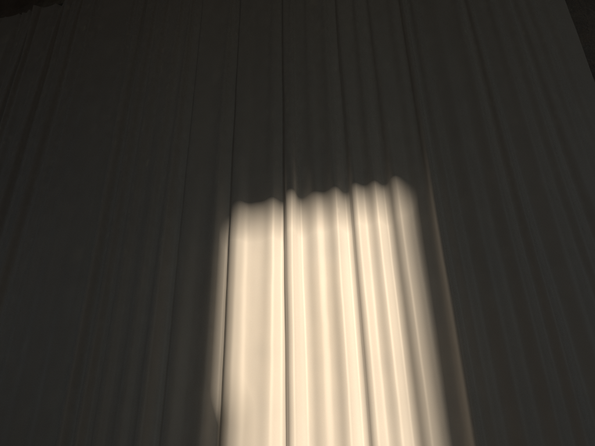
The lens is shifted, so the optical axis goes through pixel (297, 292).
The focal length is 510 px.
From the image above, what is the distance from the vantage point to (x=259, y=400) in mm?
4298

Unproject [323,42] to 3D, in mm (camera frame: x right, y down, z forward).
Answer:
(297, -2862, 5858)

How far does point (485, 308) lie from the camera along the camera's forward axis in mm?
4152

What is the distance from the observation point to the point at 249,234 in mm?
5040

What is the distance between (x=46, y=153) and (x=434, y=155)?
184 inches

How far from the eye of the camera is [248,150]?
18.0ft

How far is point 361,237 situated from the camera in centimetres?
468

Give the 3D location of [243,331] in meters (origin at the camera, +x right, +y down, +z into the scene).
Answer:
(-0.48, 0.36, 4.60)

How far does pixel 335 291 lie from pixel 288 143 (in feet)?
5.81

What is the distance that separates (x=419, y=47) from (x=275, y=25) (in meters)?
1.85

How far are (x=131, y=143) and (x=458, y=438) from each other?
4766 millimetres

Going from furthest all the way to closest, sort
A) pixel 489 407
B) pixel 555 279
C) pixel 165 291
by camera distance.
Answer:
1. pixel 165 291
2. pixel 555 279
3. pixel 489 407

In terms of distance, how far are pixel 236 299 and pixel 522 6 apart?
4304 mm

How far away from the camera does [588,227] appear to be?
4.23 meters

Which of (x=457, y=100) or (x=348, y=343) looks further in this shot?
(x=457, y=100)

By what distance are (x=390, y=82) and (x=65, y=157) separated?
392cm

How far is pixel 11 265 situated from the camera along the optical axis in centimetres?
566

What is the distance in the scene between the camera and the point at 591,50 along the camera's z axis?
16.8ft

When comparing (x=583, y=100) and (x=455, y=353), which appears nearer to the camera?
(x=455, y=353)

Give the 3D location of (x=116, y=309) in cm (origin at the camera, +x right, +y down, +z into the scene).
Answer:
(-178, 18, 502)

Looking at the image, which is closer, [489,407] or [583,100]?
[489,407]

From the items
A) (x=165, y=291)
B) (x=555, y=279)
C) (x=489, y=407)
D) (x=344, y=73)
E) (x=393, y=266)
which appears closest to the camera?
(x=489, y=407)

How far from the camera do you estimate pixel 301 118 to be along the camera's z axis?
5.55 m
